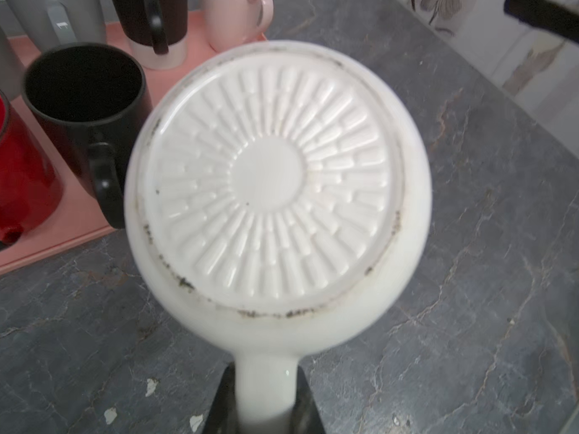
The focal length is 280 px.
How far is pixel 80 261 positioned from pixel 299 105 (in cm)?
24.0

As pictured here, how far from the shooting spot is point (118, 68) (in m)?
0.215

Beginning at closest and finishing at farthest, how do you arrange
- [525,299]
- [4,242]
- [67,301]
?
[4,242] → [67,301] → [525,299]

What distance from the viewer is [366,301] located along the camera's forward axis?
71mm

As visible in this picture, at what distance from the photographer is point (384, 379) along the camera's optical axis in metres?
0.244

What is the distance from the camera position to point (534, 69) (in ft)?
1.725

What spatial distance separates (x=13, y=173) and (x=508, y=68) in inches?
28.91

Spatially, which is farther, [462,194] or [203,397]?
[462,194]

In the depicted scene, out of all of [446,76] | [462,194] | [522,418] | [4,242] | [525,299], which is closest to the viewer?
[4,242]

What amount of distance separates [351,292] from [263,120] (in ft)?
0.171

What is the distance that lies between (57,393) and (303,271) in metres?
0.228

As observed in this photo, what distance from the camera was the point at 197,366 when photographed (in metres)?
0.214

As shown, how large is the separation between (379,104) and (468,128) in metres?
0.423

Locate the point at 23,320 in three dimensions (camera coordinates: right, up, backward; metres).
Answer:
(-0.205, -0.074, -0.198)

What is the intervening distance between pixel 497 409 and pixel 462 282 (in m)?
0.105

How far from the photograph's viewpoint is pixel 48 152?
257 millimetres

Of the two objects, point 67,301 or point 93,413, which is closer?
point 93,413

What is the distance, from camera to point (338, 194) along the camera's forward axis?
7.9 centimetres

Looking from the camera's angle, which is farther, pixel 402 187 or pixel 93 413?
pixel 93 413

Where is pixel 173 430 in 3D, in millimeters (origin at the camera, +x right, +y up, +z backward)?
(-84, -143, -192)

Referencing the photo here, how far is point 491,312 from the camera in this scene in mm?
299

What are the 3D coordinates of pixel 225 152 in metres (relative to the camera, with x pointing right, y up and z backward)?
(-0.019, 0.018, -0.083)

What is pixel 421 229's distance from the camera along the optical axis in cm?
7.9
